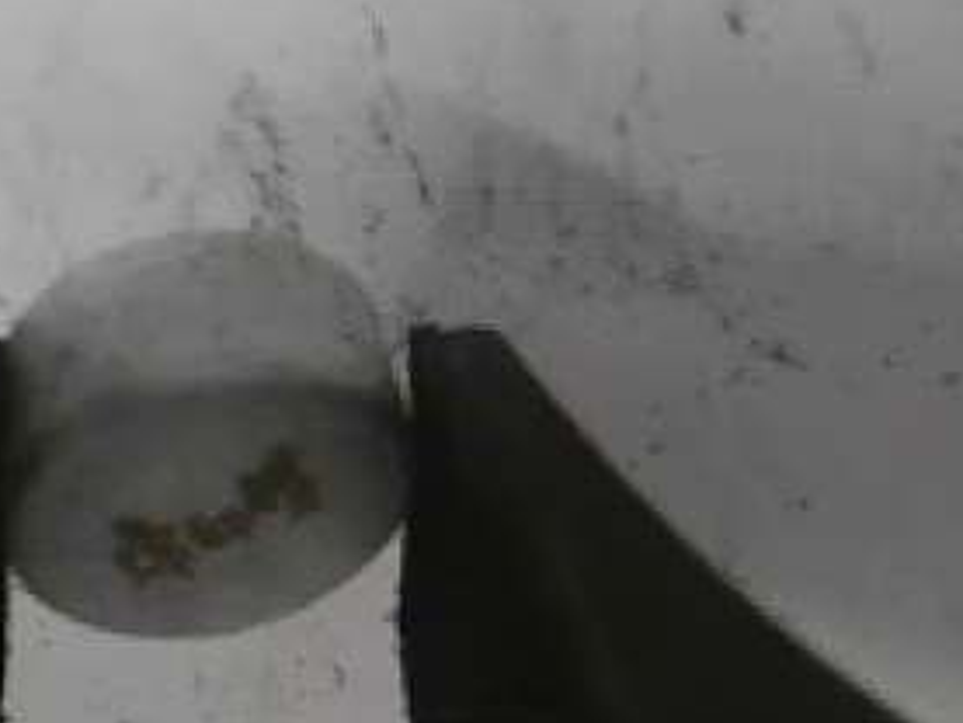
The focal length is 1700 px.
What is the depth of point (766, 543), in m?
0.15
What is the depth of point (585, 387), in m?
0.15
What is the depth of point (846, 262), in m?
0.13
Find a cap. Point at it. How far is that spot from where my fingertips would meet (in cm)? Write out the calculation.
Where the fingertips would meet: pixel (214, 471), depth ~ 12.1 cm
Cap: pixel (206, 432), depth ~ 11.1 cm
Ahead = object depth - fingertip depth = 11.1 - 12.1 = -1.0 cm
Right of the fingertips ~ 0.0 cm
Down from the fingertips ~ -0.5 cm
Distance = sqrt(ahead**2 + right**2 + down**2) = sqrt((-1.0)**2 + 0.0**2 + (-0.5)**2) = 1.1 cm
